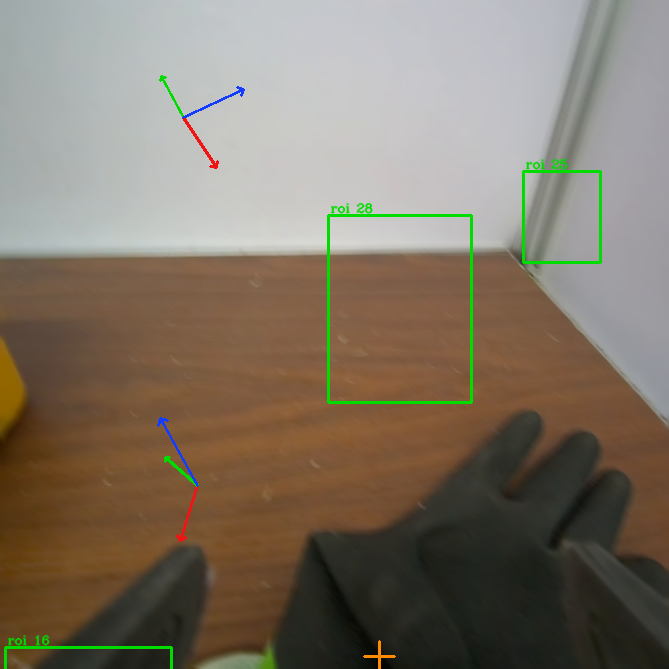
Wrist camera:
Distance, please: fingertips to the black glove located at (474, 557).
The black glove located at (474, 557) is 9.8 cm away.

